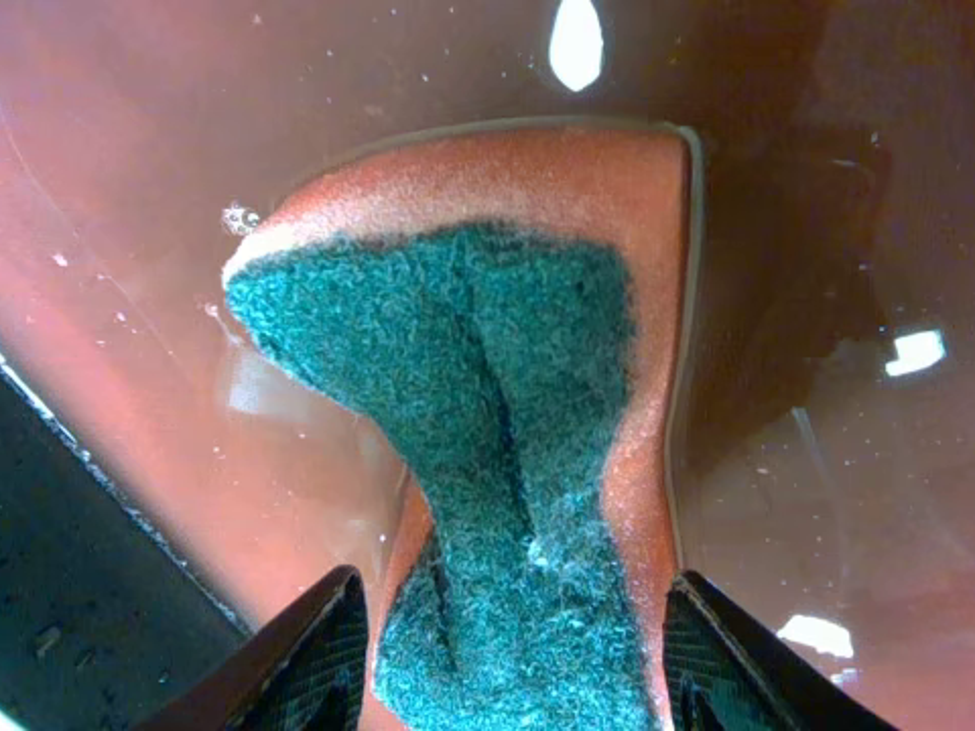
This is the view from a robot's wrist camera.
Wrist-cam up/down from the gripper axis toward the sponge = up
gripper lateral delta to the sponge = 0.5 cm left
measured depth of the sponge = 6.9 cm
